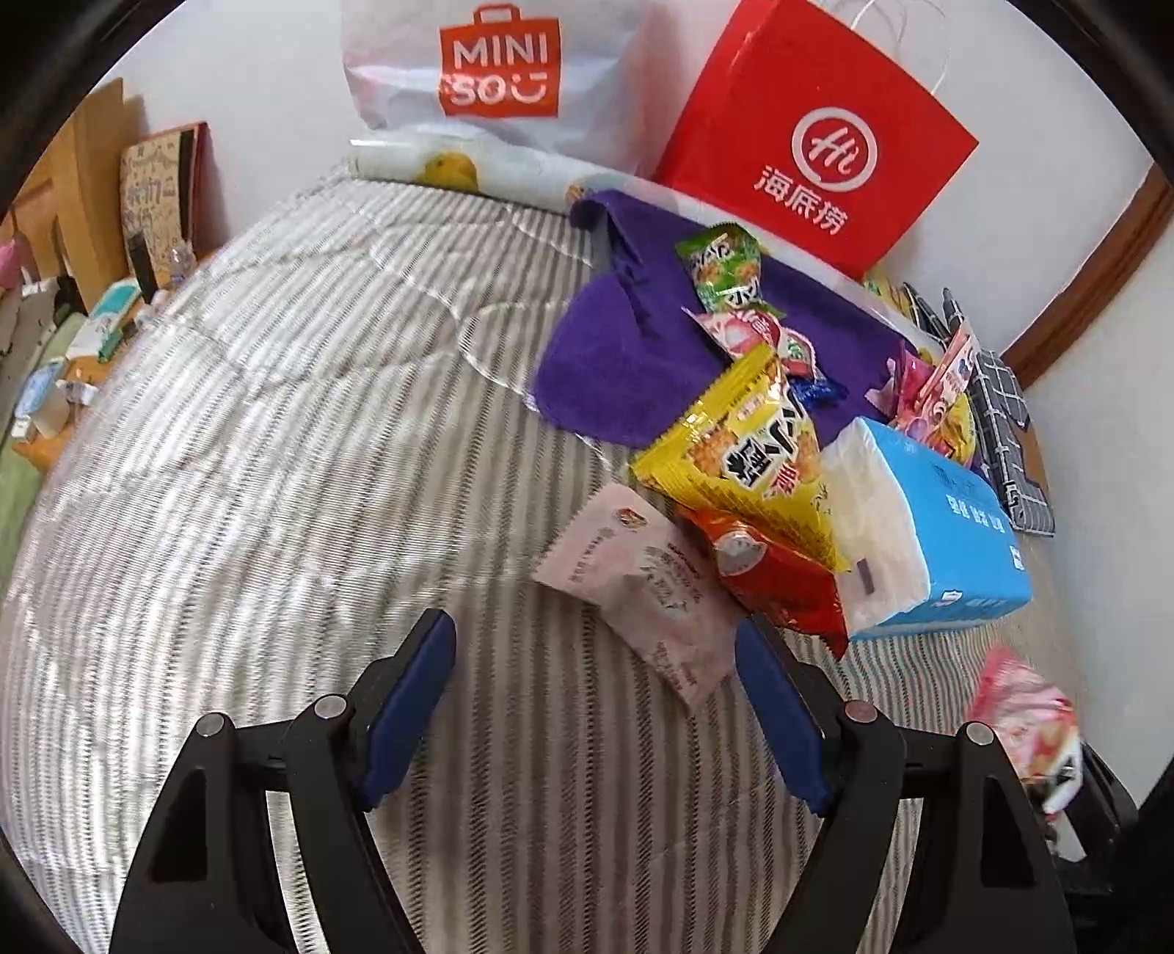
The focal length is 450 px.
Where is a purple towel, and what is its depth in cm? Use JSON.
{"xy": [625, 362], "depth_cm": 16.3}
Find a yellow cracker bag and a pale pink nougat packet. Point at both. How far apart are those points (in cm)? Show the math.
Yellow cracker bag: at (743, 452), depth: about 15.4 cm
Pale pink nougat packet: at (621, 555), depth: about 13.6 cm
Offset in the image plane: about 5.6 cm
Depth offset = 15.4 - 13.6 = 1.8 cm
Distance = sqrt(offset in the image plane^2 + depth offset^2) = sqrt(5.6^2 + 1.8^2) = 5.9 cm
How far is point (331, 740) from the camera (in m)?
0.06
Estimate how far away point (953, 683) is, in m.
0.18
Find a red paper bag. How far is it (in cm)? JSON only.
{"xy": [817, 147], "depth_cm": 26.6}
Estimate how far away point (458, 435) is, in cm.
16.0
